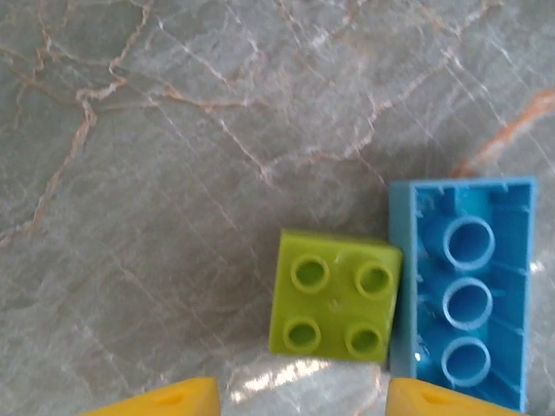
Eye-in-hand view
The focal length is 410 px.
### If the wrist camera rolled 180 degrees about its lens axis, on which side of the lime green lego at x=335, y=295 would the light blue lego at x=467, y=298 appear, left or right?
left

### Between the light blue lego at x=467, y=298 and the lime green lego at x=335, y=295, which would min() with key set to pixel x return, the lime green lego at x=335, y=295 or the light blue lego at x=467, y=298?
the lime green lego

